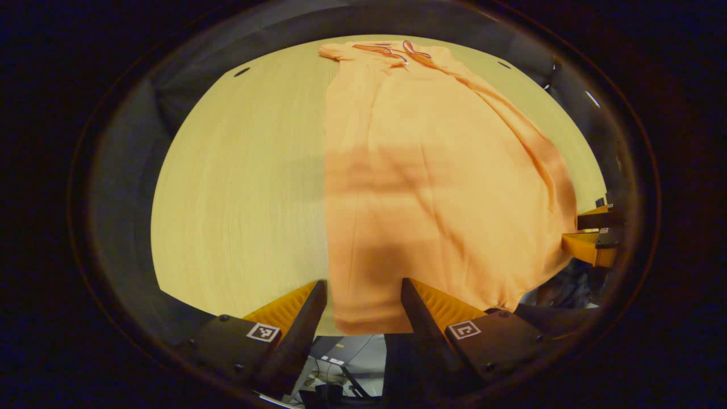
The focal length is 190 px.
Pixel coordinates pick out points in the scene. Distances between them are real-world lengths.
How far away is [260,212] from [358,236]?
9.5cm

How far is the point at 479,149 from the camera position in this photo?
151mm

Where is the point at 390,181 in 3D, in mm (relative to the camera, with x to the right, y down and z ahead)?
(23, -25, 150)

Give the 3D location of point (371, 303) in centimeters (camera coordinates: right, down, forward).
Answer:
(0.6, 8.9, 13.0)

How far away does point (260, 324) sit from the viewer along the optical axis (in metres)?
0.062

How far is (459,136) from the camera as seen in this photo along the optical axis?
6.15 inches

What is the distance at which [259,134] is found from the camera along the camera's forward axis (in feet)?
0.586

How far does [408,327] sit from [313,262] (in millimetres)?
107

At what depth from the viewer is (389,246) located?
14.0cm

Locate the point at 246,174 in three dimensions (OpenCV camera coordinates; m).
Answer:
(-0.126, -0.041, 0.164)

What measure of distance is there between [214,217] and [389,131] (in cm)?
21.3

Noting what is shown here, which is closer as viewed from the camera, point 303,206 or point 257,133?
point 303,206

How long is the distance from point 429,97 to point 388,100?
0.181 feet

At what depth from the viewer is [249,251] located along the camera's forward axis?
5.59 inches

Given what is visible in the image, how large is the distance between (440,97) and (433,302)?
24.5 cm

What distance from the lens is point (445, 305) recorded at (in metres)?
0.090

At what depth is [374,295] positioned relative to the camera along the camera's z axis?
0.131 m

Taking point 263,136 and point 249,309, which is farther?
point 263,136

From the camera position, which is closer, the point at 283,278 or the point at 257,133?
the point at 283,278

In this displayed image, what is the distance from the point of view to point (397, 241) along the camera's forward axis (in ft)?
0.460

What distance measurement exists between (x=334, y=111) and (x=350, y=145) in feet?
0.205
